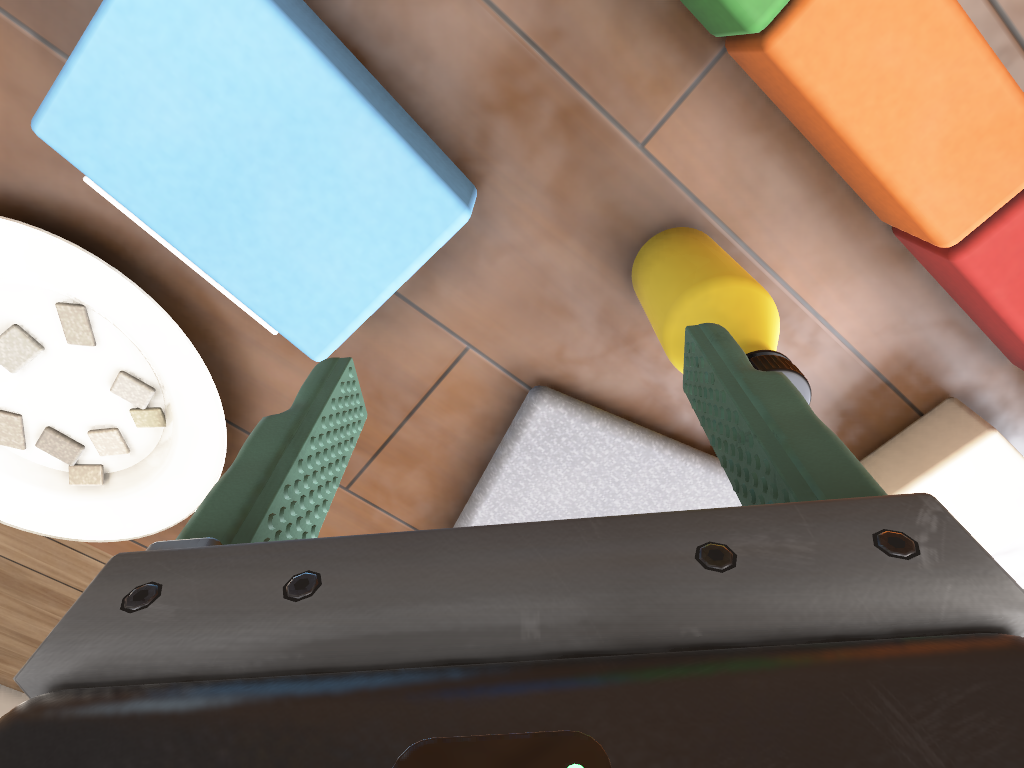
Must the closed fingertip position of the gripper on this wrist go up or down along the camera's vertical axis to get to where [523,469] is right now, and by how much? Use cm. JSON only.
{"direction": "down", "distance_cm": 5.7}

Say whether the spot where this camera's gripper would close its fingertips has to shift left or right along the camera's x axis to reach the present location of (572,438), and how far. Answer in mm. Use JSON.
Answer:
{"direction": "right", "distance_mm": 34}

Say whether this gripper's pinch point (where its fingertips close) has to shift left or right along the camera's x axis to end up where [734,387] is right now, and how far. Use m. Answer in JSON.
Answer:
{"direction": "right", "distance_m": 0.046}

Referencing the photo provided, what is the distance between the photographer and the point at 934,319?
1.078 feet

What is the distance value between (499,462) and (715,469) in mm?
135

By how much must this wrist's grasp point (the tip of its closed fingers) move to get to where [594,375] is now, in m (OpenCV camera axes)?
(0.048, -0.002, 0.185)

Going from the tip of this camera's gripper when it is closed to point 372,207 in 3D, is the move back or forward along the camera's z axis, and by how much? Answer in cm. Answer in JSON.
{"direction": "forward", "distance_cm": 8.4}

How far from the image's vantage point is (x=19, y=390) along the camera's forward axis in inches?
13.84

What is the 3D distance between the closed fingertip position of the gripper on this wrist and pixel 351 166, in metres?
0.134

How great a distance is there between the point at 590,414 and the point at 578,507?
0.070 metres

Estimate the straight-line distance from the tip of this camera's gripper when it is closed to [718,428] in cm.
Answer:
5.7

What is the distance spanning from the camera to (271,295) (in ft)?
0.879

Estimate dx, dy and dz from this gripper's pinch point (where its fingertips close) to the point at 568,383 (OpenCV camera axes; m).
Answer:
(0.032, 0.003, 0.188)

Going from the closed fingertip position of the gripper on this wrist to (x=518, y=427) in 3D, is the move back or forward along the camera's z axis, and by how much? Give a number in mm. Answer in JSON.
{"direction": "forward", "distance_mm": 185}

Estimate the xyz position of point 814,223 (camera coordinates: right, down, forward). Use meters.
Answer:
(0.158, -0.084, 0.303)

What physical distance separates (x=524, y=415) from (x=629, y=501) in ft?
0.307

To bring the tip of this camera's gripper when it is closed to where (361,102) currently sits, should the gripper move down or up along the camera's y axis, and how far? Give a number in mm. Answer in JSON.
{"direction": "up", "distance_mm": 108}

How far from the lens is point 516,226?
305 millimetres

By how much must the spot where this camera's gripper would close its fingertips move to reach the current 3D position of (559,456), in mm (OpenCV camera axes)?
(27, 48, 192)

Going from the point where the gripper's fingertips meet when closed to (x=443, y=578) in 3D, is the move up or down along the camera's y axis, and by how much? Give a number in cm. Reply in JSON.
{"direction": "down", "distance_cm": 2.7}
